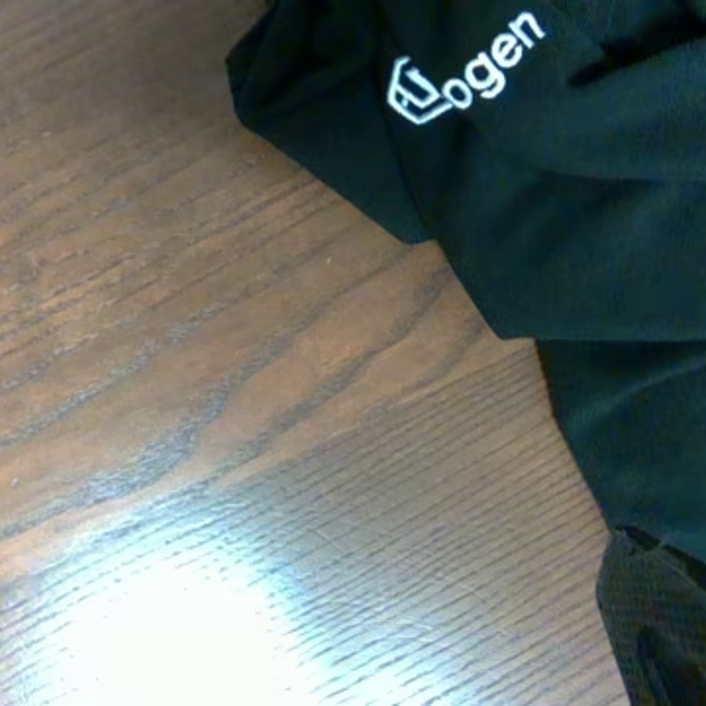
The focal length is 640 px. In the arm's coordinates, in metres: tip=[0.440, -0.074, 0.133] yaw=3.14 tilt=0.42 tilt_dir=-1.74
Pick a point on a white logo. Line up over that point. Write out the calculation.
White logo: pixel (418, 100)
Where the gripper would land: (254, 440)
Gap right in the image ≈ 0.050 m
Gap up in the image ≈ 0.112 m
Image right, in the arm's axes = (cos(yaw), sin(yaw)) = (cos(3.14), sin(3.14)) = (-1.000, 0.002)
Image up, in the arm's axes = (-sin(yaw), cos(yaw)) = (-0.002, -1.000)
Move = gap right × image right + gap up × image up = 0.050 × (-1.000, 0.002) + 0.112 × (-0.002, -1.000) = (-0.050, -0.112) m
New position = tip + move = (0.440, -0.074) + (-0.050, -0.112) = (0.390, -0.186) m
Distance to move = √((-0.050)² + (-0.112)²) = 0.123 m
Lined up before moving (within 0.02 m)? 0.123 ≥ 0.02, so no
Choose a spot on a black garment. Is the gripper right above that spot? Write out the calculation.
Black garment: pixel (659, 197)
Where the gripper would land: (254, 440)
Gap right in the image ≈ 0.131 m
Gap up in the image ≈ 0.083 m
Image right, in the arm's axes = (cos(yaw), sin(yaw)) = (cos(3.14), sin(3.14)) = (-1.000, 0.002)
Image up, in the arm's axes = (-sin(yaw), cos(yaw)) = (-0.002, -1.000)
Move = gap right × image right + gap up × image up = 0.131 × (-1.000, 0.002) + 0.083 × (-0.002, -1.000) = (-0.131, -0.083) m
New position = tip + move = (0.440, -0.074) + (-0.131, -0.083) = (0.309, -0.157) m
Distance to move = √((-0.131)² + (-0.083)²) = 0.155 m
Lined up (within 0.02 m)? 0.155 ≥ 0.02, so no
